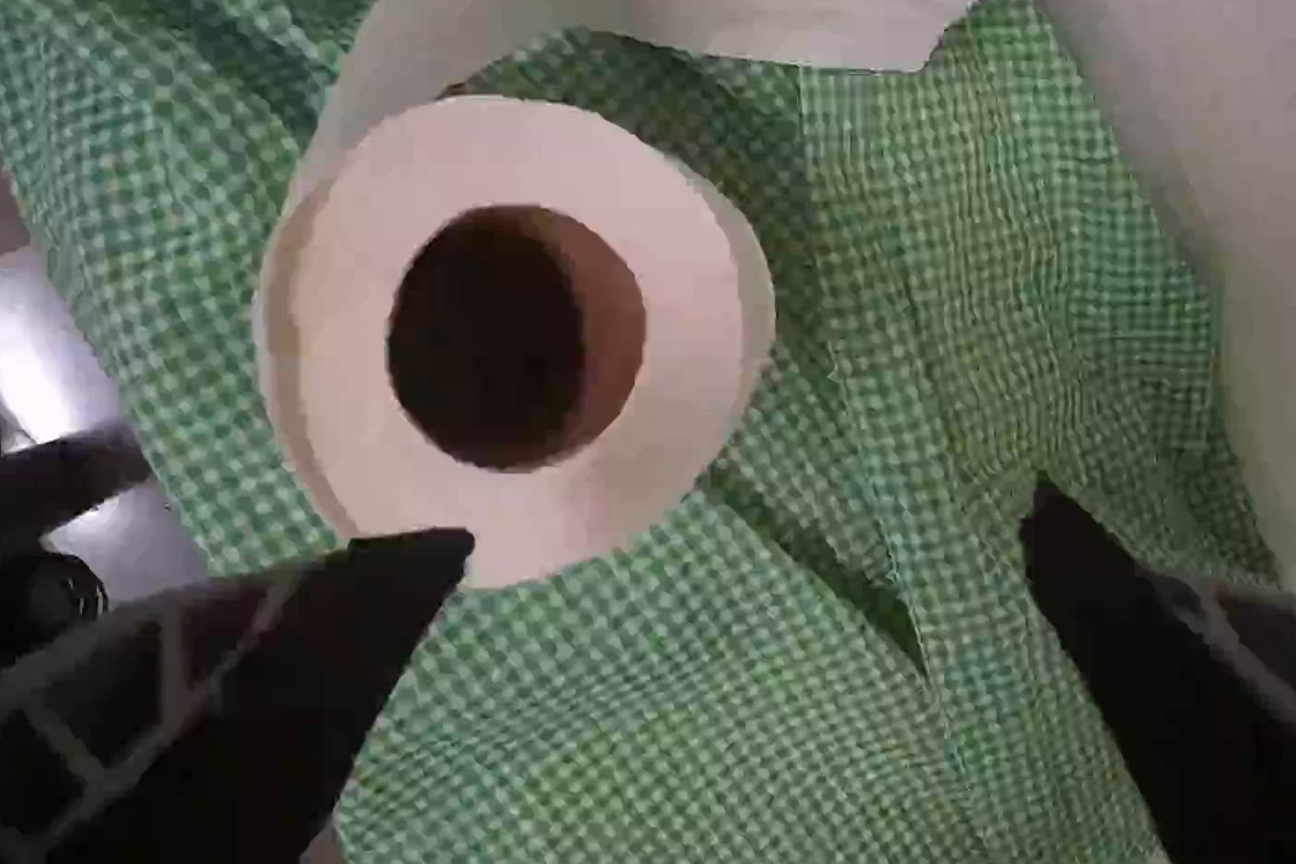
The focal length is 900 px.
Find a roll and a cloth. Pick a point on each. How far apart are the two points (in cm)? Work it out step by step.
Roll: pixel (519, 151), depth ≈ 15.8 cm
Cloth: pixel (724, 813), depth ≈ 28.7 cm
Gap across the image ≈ 20.0 cm
Depth gap = 28.7 - 15.8 = 12.9 cm
Distance = √(gap across the image² + depth gap²) = √(20.0² + 12.9²) = 23.8 cm
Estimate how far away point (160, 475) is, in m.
0.22
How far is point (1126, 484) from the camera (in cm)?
35.3
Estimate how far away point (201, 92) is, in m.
0.21
